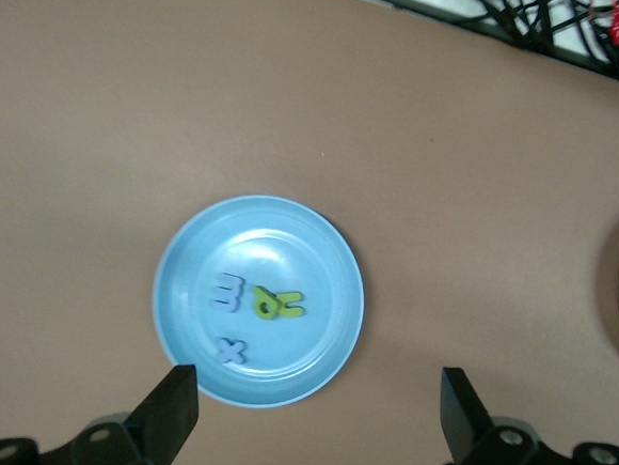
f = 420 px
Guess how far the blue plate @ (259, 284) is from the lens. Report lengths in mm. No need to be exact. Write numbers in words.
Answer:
four hundred seven millimetres
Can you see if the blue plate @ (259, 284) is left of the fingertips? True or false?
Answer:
true
